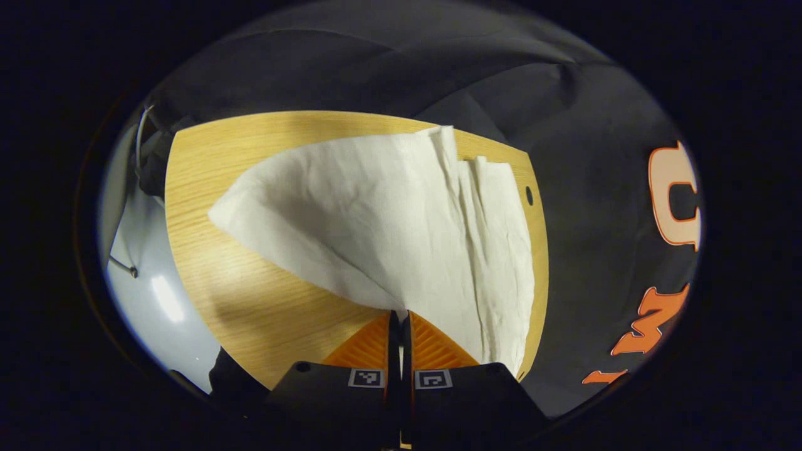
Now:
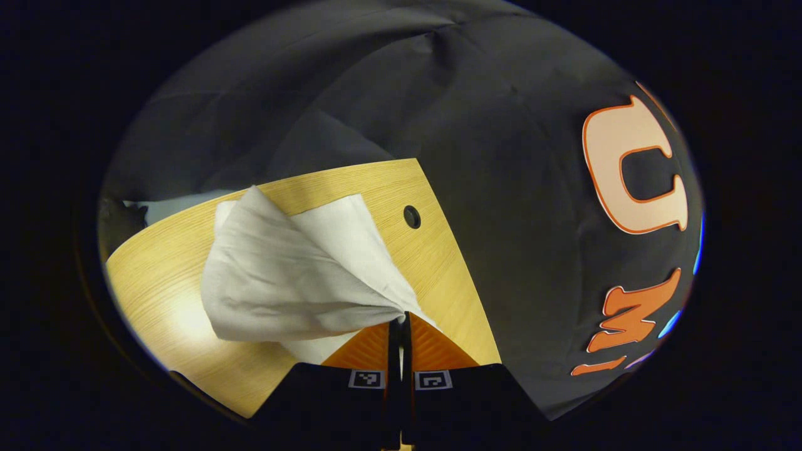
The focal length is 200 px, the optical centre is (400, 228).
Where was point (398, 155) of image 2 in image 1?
[516, 146]
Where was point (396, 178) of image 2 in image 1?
[518, 162]
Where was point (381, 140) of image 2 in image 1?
[508, 131]
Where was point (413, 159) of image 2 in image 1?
[526, 153]
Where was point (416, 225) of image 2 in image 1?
[531, 203]
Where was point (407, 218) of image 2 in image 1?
[527, 195]
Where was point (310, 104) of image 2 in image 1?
[462, 87]
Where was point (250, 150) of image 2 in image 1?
[387, 108]
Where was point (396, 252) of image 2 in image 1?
hidden
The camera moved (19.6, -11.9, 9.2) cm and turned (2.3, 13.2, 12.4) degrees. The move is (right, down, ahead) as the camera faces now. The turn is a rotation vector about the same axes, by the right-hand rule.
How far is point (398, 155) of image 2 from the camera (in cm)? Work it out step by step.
In image 1: (516, 146)
Lens distortion: too large to triangulate
Estimated depth: about 54.6 cm
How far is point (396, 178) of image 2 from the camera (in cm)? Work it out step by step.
In image 1: (518, 162)
Lens distortion: too large to triangulate
Estimated depth: about 47.8 cm
